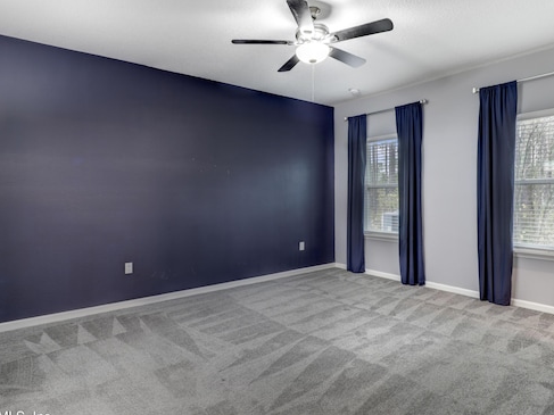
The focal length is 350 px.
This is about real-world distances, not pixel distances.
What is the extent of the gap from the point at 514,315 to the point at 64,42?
17.1 ft

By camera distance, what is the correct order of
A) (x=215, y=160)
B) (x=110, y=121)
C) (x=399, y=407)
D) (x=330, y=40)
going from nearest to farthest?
(x=399, y=407) < (x=330, y=40) < (x=110, y=121) < (x=215, y=160)

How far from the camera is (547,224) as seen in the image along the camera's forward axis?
11.8 feet

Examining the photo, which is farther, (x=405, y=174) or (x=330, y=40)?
(x=405, y=174)

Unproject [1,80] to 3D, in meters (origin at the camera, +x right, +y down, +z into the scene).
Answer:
(-2.52, -1.17, 3.29)

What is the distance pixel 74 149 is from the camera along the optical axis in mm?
3668

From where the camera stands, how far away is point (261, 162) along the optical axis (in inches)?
200

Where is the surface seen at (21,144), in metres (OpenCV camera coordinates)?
(-2.41, -0.59, 3.39)

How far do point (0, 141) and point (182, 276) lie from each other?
2.27m

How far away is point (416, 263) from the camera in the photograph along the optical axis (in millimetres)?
4672

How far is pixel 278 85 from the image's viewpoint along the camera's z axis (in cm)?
481

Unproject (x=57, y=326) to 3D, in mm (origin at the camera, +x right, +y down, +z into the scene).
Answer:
(-2057, 1117, 3426)

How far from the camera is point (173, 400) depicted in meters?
2.19

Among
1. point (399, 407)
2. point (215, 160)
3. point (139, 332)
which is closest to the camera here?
point (399, 407)

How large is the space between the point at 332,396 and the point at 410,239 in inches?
117

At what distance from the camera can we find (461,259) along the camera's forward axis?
4275mm

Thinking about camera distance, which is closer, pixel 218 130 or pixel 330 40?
pixel 330 40

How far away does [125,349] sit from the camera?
2.93m

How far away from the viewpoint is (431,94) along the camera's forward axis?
4.50 metres

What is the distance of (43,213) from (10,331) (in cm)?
110

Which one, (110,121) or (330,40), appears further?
(110,121)

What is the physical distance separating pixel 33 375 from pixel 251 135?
3.53 m

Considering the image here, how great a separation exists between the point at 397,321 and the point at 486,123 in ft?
7.96
